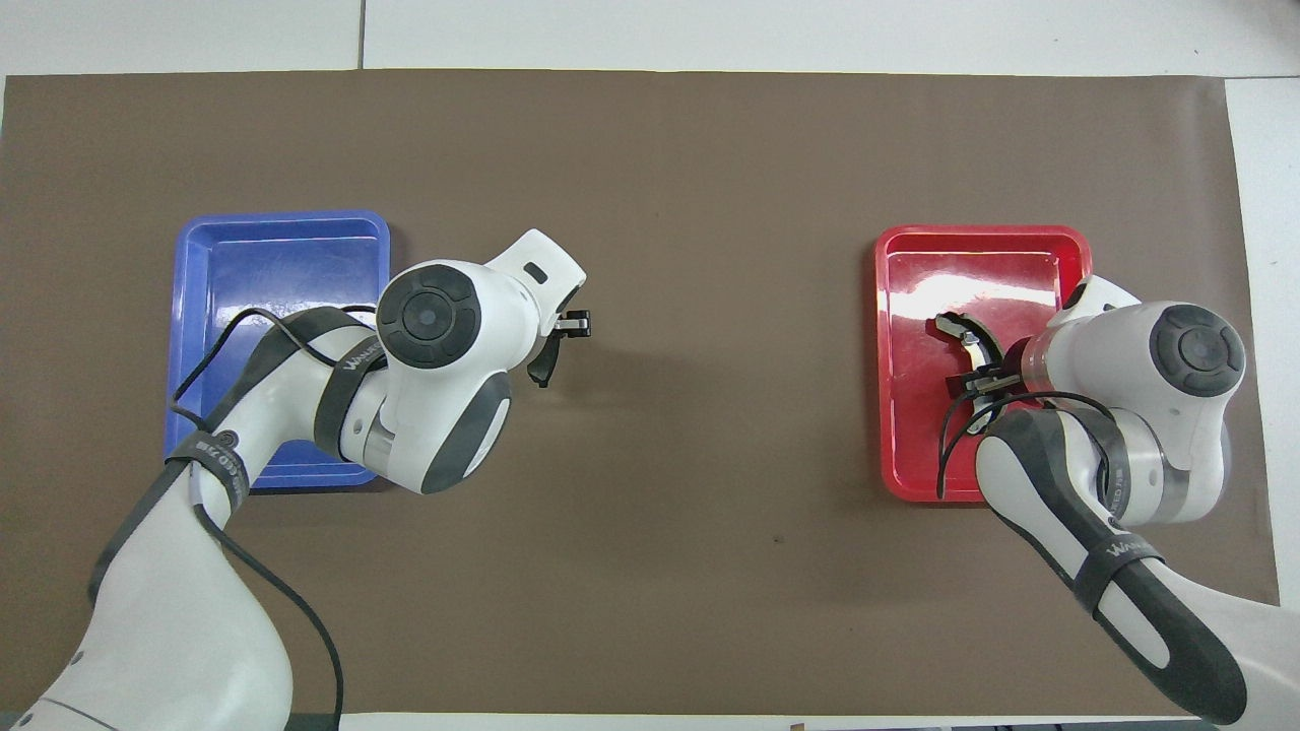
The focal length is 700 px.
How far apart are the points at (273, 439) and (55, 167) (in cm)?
71.0
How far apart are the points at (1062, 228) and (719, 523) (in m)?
0.554
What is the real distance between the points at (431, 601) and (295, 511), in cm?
19.8
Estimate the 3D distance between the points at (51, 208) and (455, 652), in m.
0.761
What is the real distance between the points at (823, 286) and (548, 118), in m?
0.411
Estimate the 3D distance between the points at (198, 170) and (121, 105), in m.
0.151
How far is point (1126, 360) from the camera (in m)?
0.528
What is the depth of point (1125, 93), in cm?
89.3
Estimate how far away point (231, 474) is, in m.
0.444
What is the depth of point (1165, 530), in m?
0.839
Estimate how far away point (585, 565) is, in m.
0.834
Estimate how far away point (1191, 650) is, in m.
0.410
